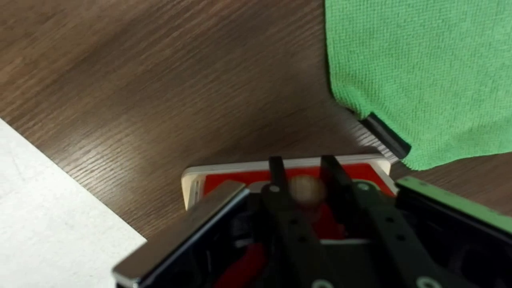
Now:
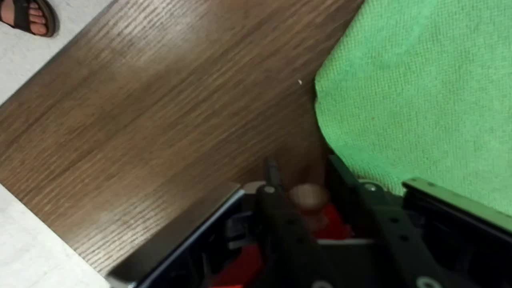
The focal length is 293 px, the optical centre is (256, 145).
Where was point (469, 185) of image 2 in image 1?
[481, 56]
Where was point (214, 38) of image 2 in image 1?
out of view
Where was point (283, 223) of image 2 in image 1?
on the gripper
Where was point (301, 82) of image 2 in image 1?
out of view
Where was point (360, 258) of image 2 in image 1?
on the gripper
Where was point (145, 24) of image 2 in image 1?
out of view
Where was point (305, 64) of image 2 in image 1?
out of view
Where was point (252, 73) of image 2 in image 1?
out of view
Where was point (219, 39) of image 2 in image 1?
out of view
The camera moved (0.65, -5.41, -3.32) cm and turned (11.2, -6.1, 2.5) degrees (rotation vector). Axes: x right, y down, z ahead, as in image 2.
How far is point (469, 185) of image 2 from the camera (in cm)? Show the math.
In image 1: (481, 56)
Lens distortion: small
Corrected for the turn = (481, 56) rotated by (-11.2, 6.1, -2.5) degrees = (520, 100)
Shift in y = 100 − 185 = -85 px
Pixels from centre = 100 − 145 = -45 px
Depth = (focal length × move down − pixels from centre × move ahead) / shift = (293 × (-5.41) − (-45) × (-3.32)) / (-85) = (-1585.13 − 149.4) / (-85) = -1734.53 / (-85) = 20.4 cm
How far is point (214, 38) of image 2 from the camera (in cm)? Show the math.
In image 1: out of view, so can't triangulate
Depth ≈ 18.6 cm
